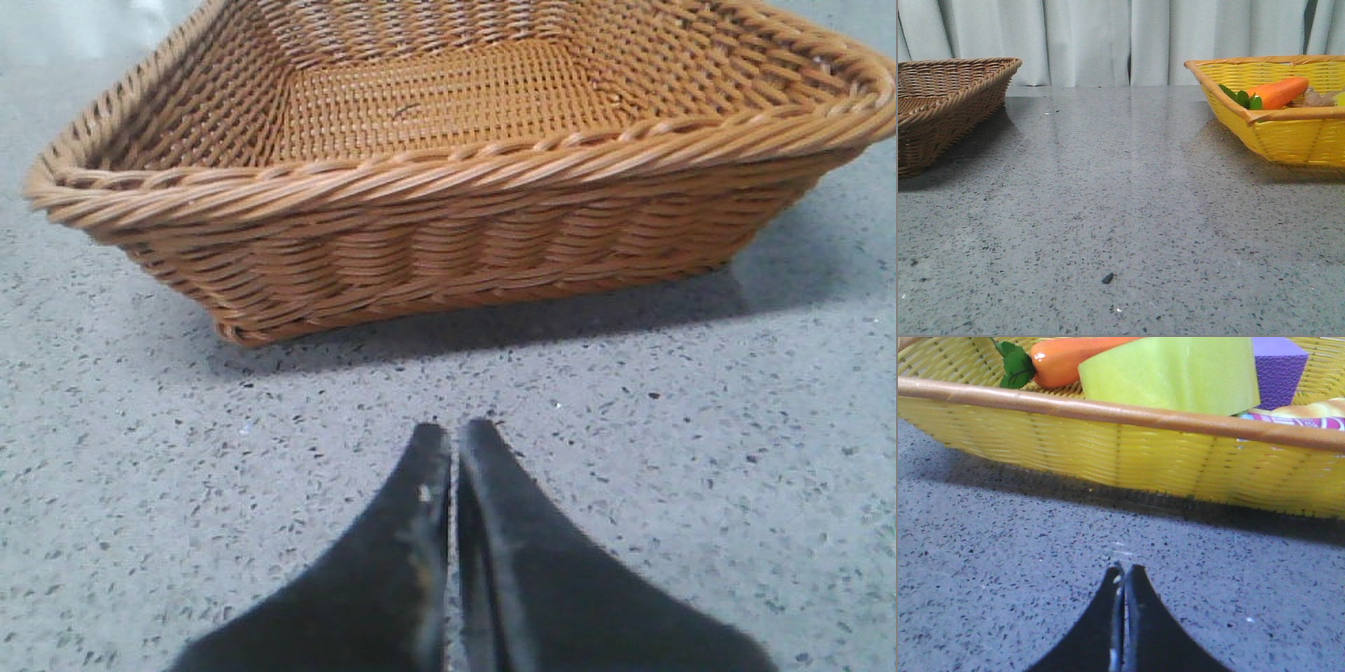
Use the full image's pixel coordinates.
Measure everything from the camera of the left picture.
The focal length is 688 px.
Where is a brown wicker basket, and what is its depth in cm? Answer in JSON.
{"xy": [462, 211], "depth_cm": 17.7}
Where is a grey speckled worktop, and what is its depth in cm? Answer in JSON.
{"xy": [729, 464], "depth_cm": 17.2}
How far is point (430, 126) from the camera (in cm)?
34.5
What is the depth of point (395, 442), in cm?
18.7
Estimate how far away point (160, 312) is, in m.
0.251
